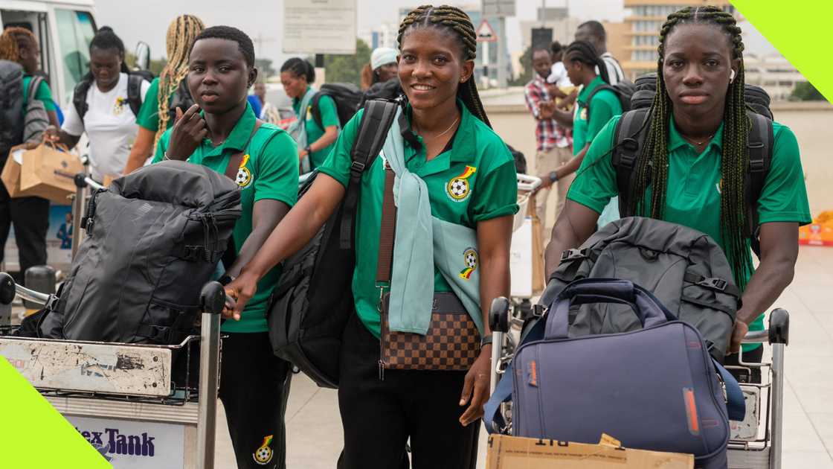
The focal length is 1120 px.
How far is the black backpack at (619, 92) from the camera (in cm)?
771.5
